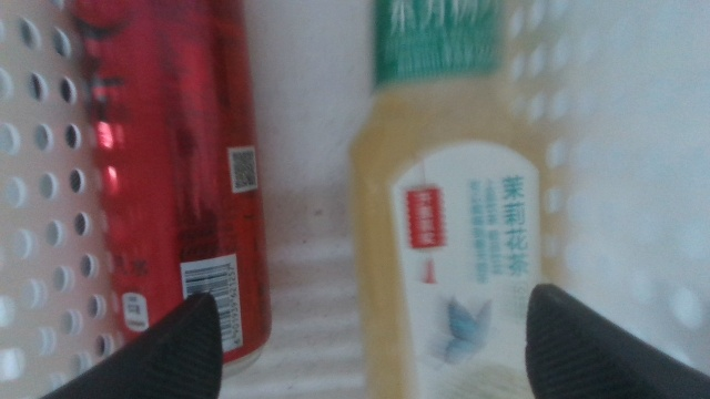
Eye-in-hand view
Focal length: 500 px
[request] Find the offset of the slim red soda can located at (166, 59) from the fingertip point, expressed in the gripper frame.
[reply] left 65 mm, then up 56 mm, then forward 70 mm
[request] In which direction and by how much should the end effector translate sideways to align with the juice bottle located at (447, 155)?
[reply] right 27 mm
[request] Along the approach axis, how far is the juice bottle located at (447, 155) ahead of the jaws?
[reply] 63 mm
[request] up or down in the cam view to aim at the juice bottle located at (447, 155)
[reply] up
